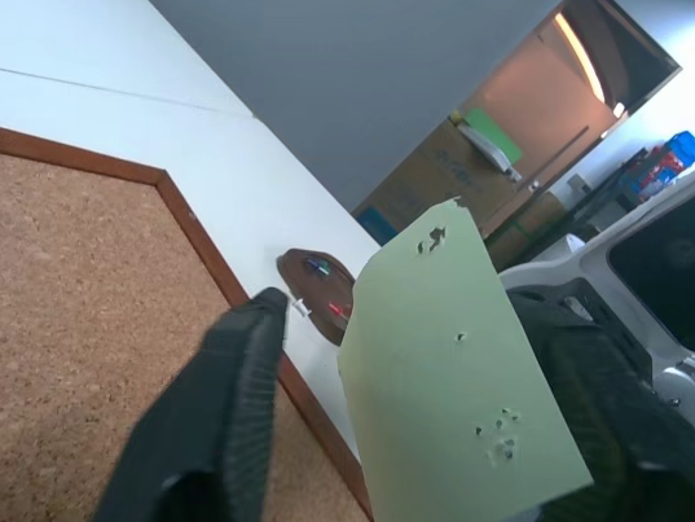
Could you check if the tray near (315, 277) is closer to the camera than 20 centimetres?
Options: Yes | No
No
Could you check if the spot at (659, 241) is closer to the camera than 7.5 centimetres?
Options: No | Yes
No
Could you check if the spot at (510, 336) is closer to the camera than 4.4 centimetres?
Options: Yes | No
No
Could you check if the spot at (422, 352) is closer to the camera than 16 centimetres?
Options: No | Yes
Yes
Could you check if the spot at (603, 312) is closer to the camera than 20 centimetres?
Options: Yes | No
Yes
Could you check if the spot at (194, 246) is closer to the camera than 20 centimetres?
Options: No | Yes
No
